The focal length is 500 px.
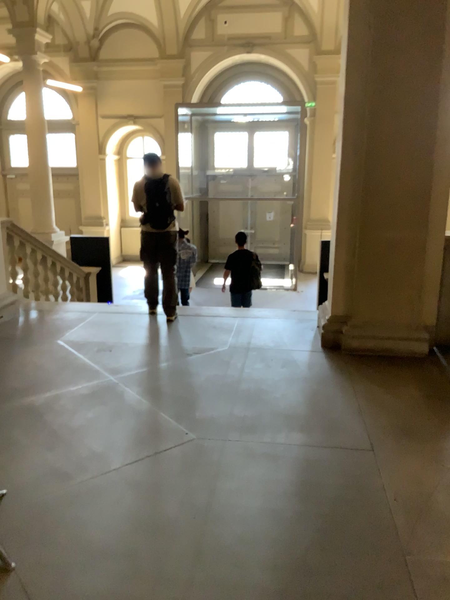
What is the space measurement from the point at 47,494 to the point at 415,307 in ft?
10.8

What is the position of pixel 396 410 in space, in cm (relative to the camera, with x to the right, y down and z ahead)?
(114, 77, 333)

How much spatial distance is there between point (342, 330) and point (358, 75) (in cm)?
215

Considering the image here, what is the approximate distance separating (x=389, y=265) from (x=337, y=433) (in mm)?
1842

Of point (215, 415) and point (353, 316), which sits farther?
point (353, 316)

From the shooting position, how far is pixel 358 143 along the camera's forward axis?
13.6ft

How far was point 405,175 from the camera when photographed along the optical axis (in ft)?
13.5

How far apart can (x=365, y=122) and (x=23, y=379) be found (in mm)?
3386

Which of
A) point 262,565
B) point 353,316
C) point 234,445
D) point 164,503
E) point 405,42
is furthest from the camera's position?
point 353,316

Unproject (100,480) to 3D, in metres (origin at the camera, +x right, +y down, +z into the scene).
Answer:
(-0.63, 0.95, 2.56)

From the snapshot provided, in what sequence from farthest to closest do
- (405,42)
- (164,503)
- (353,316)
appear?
(353,316) → (405,42) → (164,503)

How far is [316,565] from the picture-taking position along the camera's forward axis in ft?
6.59

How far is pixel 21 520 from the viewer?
226cm

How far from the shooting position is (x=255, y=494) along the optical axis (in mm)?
2463

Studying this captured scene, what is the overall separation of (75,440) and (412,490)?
73.6 inches

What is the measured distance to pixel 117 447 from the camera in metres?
2.88

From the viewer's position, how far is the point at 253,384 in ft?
12.3

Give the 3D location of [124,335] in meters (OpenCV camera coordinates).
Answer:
(-0.98, 0.41, 4.91)

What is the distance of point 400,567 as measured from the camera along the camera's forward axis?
2.00 meters

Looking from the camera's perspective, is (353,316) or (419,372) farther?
(353,316)

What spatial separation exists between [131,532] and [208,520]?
0.34m

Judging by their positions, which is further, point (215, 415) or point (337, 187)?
point (337, 187)

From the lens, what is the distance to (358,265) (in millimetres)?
4391
